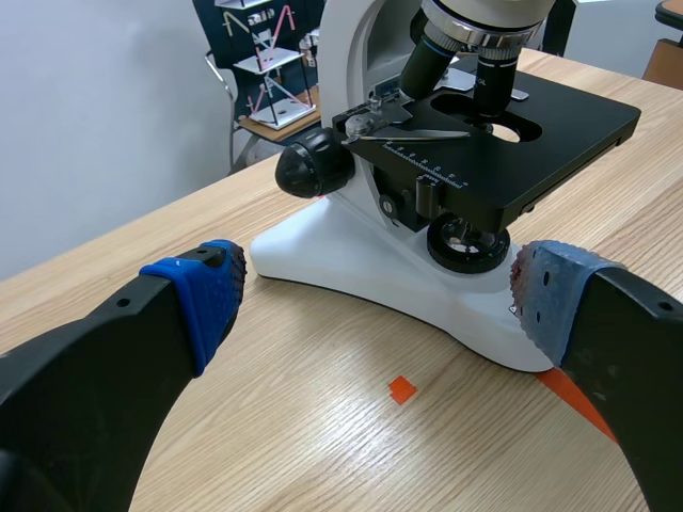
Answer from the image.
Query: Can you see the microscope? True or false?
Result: True.
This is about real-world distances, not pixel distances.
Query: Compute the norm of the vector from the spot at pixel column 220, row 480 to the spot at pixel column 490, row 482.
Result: 194 mm.
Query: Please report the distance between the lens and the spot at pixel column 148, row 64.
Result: 1175 mm.
